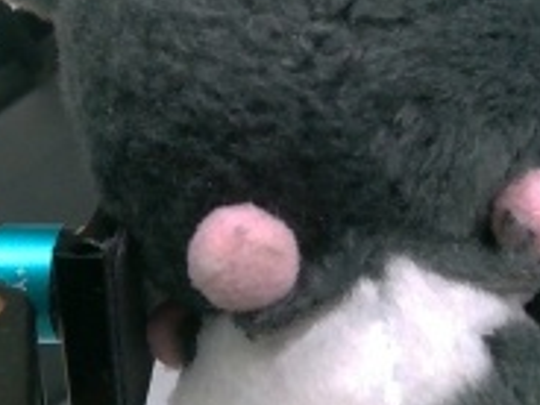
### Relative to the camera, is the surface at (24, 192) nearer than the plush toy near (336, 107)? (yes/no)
no

